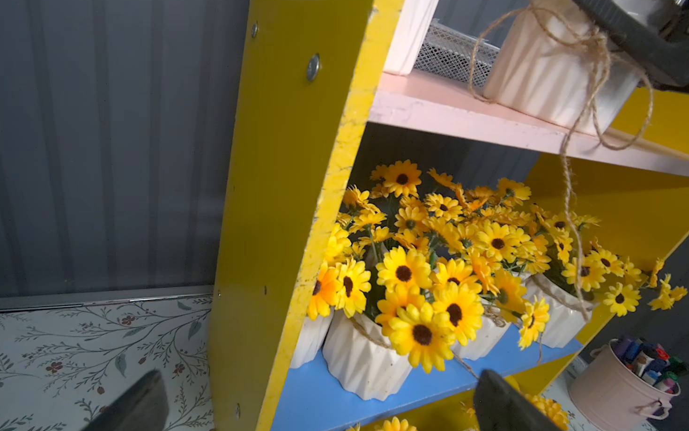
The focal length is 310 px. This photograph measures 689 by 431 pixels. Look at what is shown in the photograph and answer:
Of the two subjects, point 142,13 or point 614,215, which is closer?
point 142,13

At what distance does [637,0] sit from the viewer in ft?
0.644

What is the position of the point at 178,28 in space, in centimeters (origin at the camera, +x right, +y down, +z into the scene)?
(-19.9, -20.9, 35.4)

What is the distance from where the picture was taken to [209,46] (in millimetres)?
377

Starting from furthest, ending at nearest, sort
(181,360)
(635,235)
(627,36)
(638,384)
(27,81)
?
1. (638,384)
2. (635,235)
3. (181,360)
4. (27,81)
5. (627,36)

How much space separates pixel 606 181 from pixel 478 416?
1.669 ft

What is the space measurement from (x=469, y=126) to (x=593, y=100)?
0.389 ft

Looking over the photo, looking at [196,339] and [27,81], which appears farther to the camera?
[196,339]

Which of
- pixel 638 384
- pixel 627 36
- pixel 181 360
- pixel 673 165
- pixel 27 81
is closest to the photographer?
pixel 627 36

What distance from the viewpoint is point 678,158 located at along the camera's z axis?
0.294 m

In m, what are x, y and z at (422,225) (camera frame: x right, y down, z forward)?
(0.085, 0.010, 0.357)

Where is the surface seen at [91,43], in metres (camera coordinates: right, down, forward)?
(-0.286, -0.181, 0.327)

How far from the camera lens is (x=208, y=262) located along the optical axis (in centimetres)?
54.6

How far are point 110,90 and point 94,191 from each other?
13.7cm

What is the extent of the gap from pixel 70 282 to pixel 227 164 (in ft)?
0.990

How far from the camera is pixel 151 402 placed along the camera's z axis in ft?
0.274

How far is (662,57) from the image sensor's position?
0.635 feet

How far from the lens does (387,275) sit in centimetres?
23.5

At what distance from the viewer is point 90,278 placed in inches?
18.47

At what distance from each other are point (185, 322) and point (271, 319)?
35.1 cm

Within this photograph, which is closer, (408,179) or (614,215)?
(408,179)

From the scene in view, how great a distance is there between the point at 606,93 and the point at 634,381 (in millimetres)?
522

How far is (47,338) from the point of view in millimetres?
383
